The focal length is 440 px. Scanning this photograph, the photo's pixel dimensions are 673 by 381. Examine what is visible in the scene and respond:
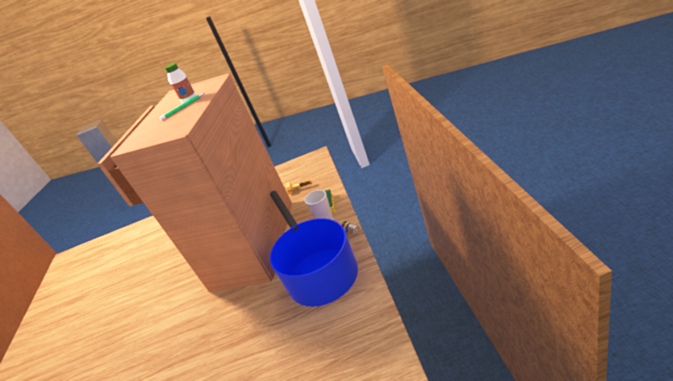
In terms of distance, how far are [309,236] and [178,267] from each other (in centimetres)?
47.9

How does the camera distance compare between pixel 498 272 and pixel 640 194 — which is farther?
pixel 640 194

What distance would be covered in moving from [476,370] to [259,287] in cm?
87.5

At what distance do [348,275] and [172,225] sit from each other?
0.455 m

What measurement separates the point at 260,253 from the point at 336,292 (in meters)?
0.237

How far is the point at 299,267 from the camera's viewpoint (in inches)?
47.51

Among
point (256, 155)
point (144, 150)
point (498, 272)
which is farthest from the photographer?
point (256, 155)

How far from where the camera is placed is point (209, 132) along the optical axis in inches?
41.02

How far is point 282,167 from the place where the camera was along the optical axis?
66.65 inches

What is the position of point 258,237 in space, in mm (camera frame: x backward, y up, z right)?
(-1175, -126, -208)

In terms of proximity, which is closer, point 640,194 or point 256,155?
point 256,155

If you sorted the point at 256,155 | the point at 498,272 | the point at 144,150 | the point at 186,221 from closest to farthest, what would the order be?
1. the point at 144,150
2. the point at 186,221
3. the point at 498,272
4. the point at 256,155

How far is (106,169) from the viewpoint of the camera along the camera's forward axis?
3.428 feet

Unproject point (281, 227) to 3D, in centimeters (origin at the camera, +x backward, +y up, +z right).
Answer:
(-134.0, -11.2, -16.7)

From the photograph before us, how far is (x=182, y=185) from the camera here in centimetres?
102.4

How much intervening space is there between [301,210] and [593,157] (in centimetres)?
163.7

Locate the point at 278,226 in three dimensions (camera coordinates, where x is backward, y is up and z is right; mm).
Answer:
(-1324, -108, -172)

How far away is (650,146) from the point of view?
2162 millimetres

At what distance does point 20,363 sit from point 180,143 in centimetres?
88.5

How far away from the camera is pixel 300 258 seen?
121.9cm

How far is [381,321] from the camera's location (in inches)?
38.87

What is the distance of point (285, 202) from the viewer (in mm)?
1413

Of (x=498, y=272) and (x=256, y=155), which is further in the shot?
(x=256, y=155)
